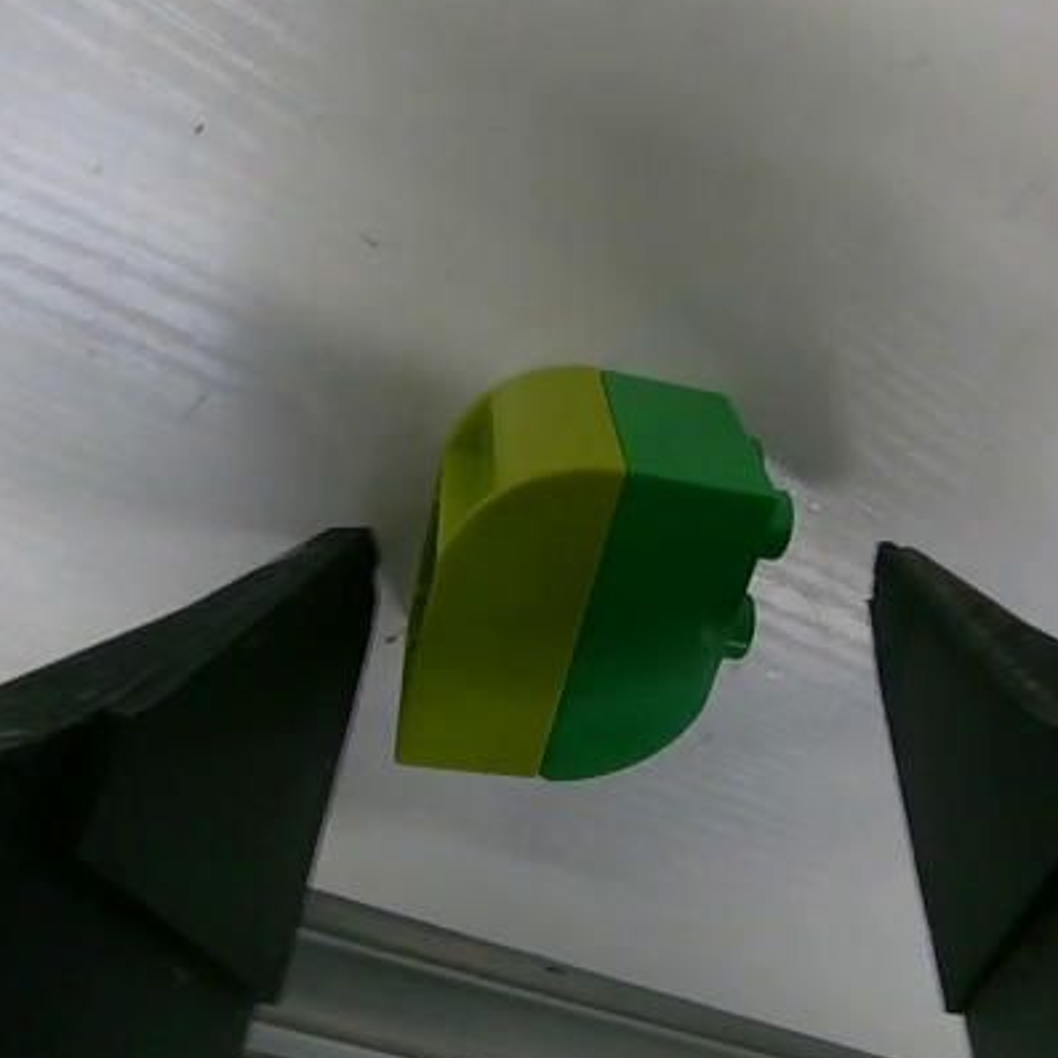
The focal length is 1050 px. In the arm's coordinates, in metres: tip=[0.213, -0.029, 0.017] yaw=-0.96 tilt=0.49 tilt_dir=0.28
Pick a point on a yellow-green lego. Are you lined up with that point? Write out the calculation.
Yellow-green lego: pixel (531, 475)
Going straight down, the gripper lands at: (615, 561)
Error right in the image ≈ -0.012 m
Error up in the image ≈ 0.027 m
Image right, in the arm's axes = (cos(yaw), sin(yaw)) = (cos(-0.96), sin(-0.96)) = (0.574, -0.819)
Image up, in the arm's axes = (-sin(yaw), cos(yaw)) = (0.819, 0.574)
Move = error right · image right + error up · image up = -0.012 · (0.574, -0.819) + 0.027 · (0.819, 0.574) = (0.015, 0.025) m
Goal = tip + move = (0.213, -0.029) + (0.015, 0.025) = (0.228, -0.004) m
Length of the move = √(0.015² + 0.025²) = 0.029 m
Lined up (within 0.02 m)? 0.029 ≥ 0.02, so no
